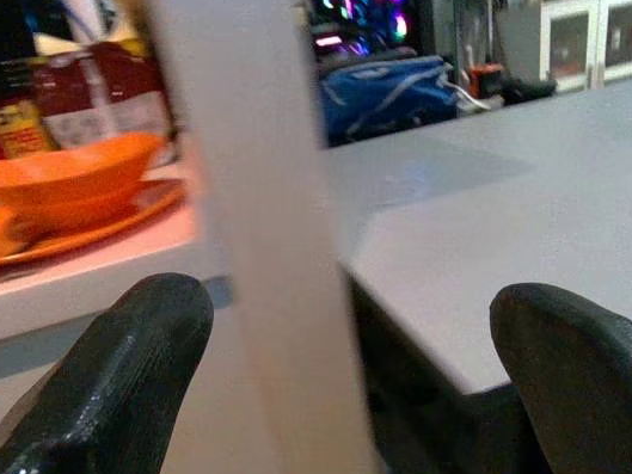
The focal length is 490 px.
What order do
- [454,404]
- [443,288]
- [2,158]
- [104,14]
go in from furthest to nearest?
[104,14]
[2,158]
[443,288]
[454,404]

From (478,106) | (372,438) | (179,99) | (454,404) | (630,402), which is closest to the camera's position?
(630,402)

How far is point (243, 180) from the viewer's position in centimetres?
33.8

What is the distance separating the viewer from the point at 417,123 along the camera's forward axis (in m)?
1.020

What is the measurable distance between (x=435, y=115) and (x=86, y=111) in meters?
0.677

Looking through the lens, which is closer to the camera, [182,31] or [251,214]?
[182,31]

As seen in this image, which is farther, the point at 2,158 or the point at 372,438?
the point at 2,158

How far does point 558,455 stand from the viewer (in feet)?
0.266

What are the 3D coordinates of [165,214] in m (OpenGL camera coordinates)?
(-0.127, 0.019, -0.413)

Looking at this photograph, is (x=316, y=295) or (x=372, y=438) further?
(x=372, y=438)

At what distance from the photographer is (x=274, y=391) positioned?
1.346 feet

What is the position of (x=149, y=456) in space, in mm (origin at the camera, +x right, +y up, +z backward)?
(-25, -33, -71)

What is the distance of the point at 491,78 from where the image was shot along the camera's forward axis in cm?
107.0

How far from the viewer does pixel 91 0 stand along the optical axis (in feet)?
2.624

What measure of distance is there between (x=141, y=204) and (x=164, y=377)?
0.375 metres

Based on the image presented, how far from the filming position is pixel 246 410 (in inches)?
16.24

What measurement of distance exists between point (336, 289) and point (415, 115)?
71.5 centimetres

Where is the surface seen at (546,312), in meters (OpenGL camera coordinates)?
(0.040, -0.013, -0.083)

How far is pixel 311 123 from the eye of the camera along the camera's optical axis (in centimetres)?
33.6

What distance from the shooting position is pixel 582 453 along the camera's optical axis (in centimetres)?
7.4

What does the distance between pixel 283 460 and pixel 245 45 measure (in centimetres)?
35.3

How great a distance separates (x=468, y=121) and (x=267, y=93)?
67.1 cm

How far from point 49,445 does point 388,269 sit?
363mm
